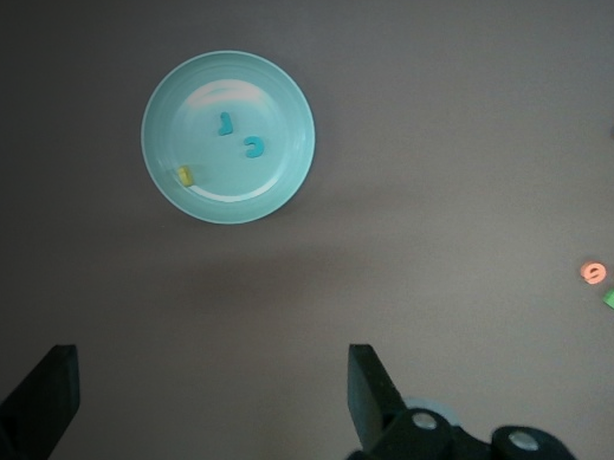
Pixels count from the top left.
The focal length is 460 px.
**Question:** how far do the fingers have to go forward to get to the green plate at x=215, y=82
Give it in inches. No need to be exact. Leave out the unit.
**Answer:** 15

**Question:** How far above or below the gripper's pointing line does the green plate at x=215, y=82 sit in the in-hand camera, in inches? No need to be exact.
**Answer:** up 6

